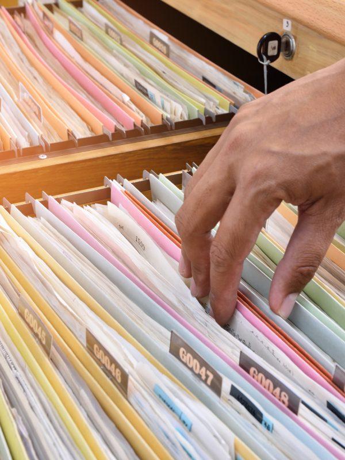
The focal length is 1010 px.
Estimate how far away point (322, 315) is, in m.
0.784
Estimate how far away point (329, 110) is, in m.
0.722
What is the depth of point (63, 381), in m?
0.755
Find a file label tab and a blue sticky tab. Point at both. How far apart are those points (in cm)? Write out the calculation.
File label tab: pixel (270, 383), depth: about 71.5 cm
Blue sticky tab: pixel (172, 406), depth: about 71.2 cm
Gap across the image: about 7.1 cm
Depth gap = 71.5 - 71.2 = 0.3 cm
Distance = sqrt(gap across the image^2 + depth gap^2) = sqrt(7.1^2 + 0.3^2) = 7.1 cm
